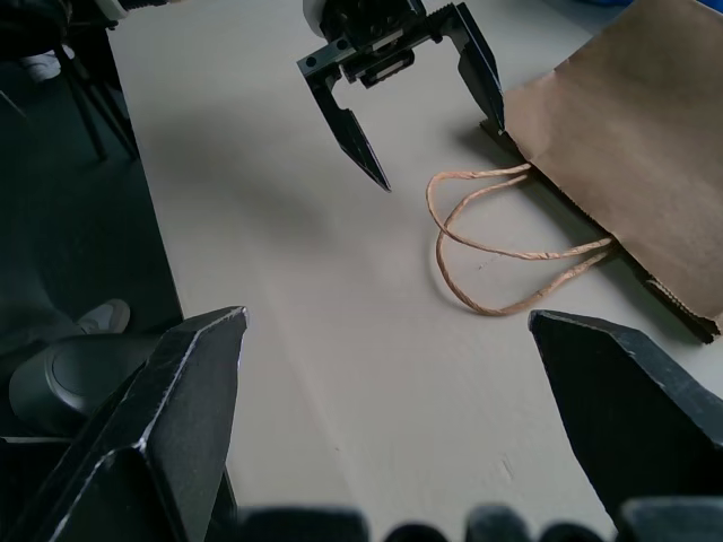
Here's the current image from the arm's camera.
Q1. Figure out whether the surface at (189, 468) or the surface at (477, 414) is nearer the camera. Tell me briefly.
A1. the surface at (189, 468)

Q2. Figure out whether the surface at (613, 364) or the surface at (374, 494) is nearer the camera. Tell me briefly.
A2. the surface at (613, 364)

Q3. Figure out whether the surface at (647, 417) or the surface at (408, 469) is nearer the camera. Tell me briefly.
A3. the surface at (647, 417)

